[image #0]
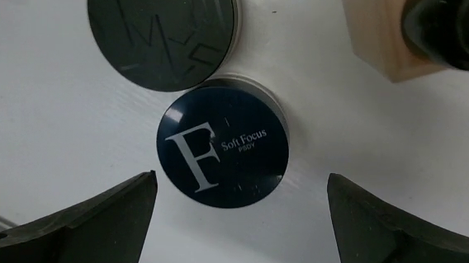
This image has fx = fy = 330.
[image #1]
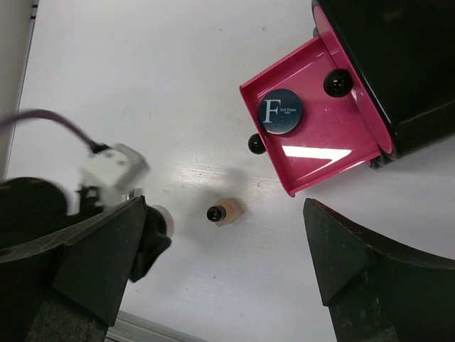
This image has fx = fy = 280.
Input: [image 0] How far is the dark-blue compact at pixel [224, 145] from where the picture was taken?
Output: 14.6 cm
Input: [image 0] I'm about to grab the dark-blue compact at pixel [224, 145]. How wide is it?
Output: 6.1 cm
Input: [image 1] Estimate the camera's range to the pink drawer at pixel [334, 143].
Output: 36.9 cm
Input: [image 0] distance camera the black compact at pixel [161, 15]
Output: 12.9 cm
